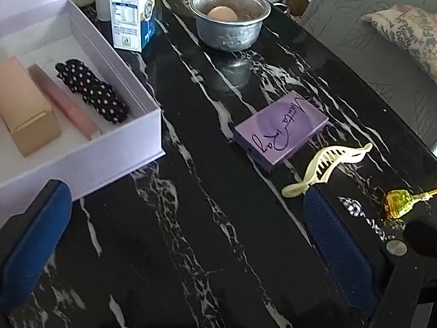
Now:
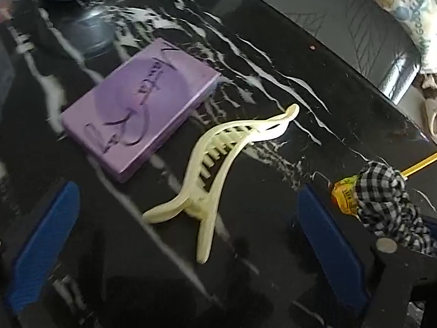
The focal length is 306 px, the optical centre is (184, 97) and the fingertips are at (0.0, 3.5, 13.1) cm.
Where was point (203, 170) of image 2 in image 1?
[319, 170]
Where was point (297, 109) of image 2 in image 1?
[371, 146]
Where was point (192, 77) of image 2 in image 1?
[313, 118]
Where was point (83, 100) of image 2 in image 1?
[249, 120]
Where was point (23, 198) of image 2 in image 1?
[203, 173]
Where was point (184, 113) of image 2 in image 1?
[306, 138]
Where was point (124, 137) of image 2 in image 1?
[275, 145]
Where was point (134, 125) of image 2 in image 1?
[281, 139]
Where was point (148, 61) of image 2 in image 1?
[287, 104]
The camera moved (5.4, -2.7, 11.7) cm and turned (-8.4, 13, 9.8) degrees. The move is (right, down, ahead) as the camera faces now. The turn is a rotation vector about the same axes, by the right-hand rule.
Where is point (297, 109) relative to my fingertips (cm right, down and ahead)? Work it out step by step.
In image 1: (371, 146)
Lens distortion: too large to triangulate
Depth ≈ 18.8 cm
Right of the camera ≈ 7.3 cm
Down from the camera ≈ 0.8 cm
Offset = (right, down, depth) - fingertips = (7.3, 0.8, 18.8) - (0.0, 3.5, 13.1) = (7.3, -2.7, 5.7) cm
Between the fingers? no
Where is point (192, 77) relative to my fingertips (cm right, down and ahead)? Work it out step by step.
In image 1: (313, 118)
Lens distortion: too large to triangulate
Depth ≈ 18.9 cm
Right of the camera = (x - centre x) * depth / focal length = (192 - 184) * 18.9 / 306 = 0.5 cm
Down from the camera = (y - centre y) * depth / focal length = (77 - 97) * 18.9 / 306 = -1.2 cm
Offset = (right, down, depth) - fingertips = (0.5, -1.2, 18.9) - (0.0, 3.5, 13.1) = (0.5, -4.7, 5.8) cm
Between the fingers? no
